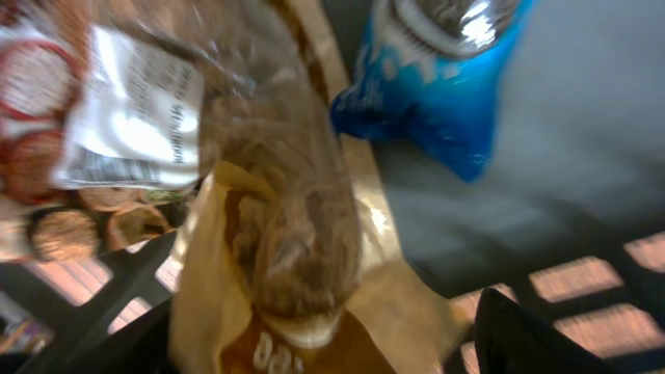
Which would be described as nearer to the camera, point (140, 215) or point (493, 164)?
point (140, 215)

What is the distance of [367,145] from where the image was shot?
0.146 meters

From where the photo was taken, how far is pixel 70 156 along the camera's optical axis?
0.094 m

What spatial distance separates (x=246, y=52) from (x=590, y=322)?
0.530 ft

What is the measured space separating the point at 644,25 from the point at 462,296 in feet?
0.402

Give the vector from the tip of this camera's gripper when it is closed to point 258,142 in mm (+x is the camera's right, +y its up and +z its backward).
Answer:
(-27, 51, -31)

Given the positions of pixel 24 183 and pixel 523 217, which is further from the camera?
pixel 523 217

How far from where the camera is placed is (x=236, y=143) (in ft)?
0.406

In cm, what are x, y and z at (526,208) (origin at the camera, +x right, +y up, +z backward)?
(8.3, -0.9, -14.4)

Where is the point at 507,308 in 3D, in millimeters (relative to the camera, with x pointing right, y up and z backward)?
(38, -26, -73)

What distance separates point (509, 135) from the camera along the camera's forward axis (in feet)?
0.435

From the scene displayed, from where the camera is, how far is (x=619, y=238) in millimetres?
133

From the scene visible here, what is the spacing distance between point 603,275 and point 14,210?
0.198 m

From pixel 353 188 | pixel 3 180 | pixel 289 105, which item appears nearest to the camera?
pixel 3 180

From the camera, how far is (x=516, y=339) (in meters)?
0.066

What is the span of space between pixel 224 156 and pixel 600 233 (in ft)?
0.501

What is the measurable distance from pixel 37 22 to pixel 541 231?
0.609ft

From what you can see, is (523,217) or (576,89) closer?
(576,89)

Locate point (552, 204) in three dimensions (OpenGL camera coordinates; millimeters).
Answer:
(92, -7, -141)

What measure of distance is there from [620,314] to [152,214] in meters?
0.169

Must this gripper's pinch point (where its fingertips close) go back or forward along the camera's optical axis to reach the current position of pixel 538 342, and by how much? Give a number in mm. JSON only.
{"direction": "back", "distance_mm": 33}

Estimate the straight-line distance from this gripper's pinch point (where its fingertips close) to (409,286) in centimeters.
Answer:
7.6

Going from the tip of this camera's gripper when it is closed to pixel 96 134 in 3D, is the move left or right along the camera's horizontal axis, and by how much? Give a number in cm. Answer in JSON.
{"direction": "left", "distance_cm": 6.7}

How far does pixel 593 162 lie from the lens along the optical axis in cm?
13.1

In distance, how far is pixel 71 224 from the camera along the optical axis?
0.315 ft

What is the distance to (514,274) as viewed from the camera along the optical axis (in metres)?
0.149

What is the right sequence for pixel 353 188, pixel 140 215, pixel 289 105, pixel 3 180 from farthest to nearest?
pixel 353 188, pixel 289 105, pixel 140 215, pixel 3 180
